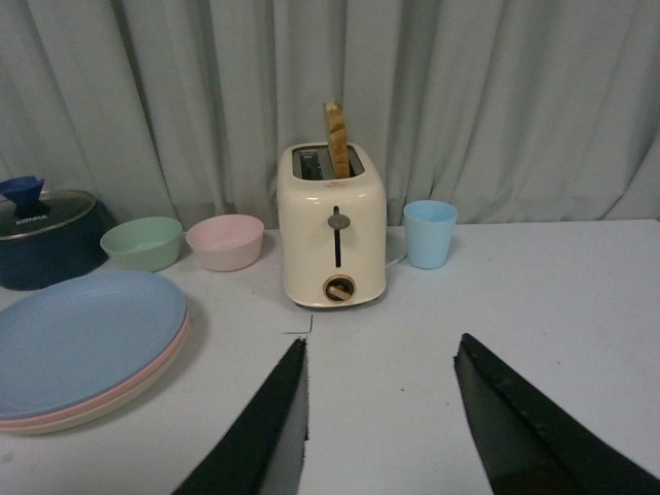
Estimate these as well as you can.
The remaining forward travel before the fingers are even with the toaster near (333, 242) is 34 centimeters.
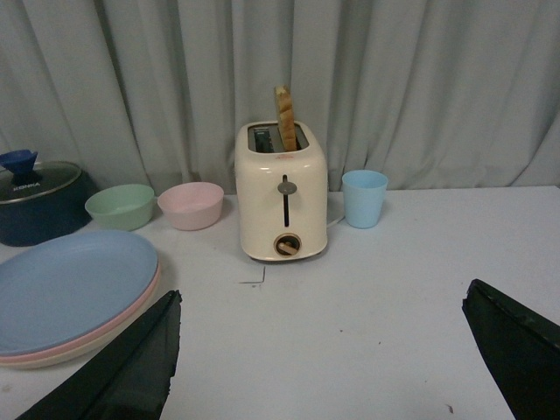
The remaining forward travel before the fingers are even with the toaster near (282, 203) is 34 centimeters.
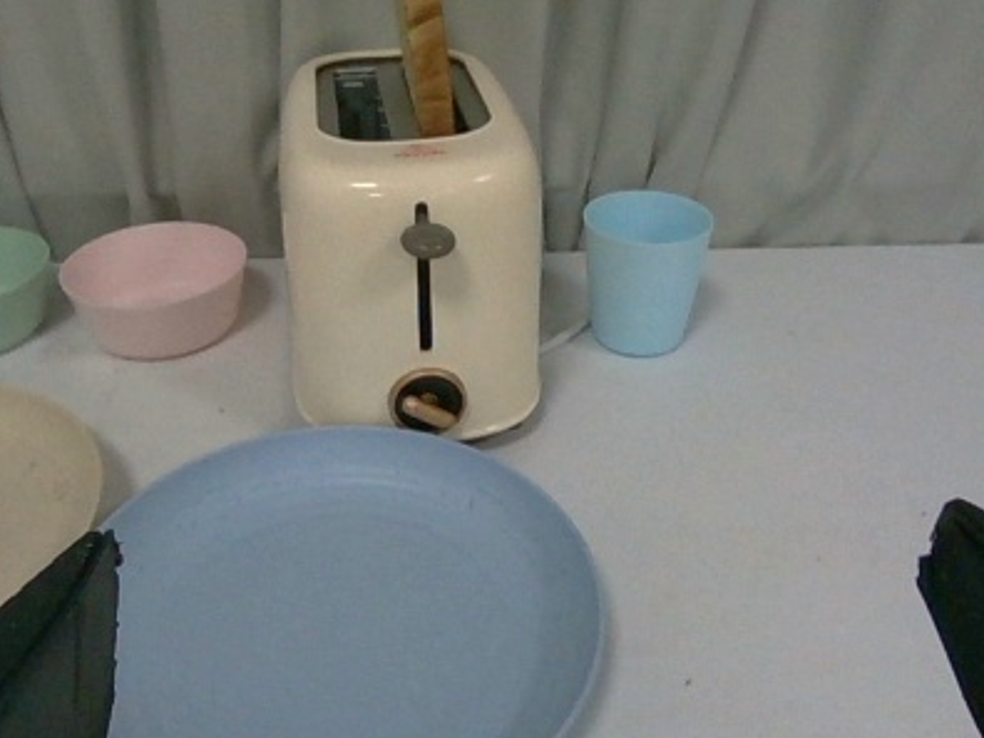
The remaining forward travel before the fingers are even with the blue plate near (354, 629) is 22 centimeters.
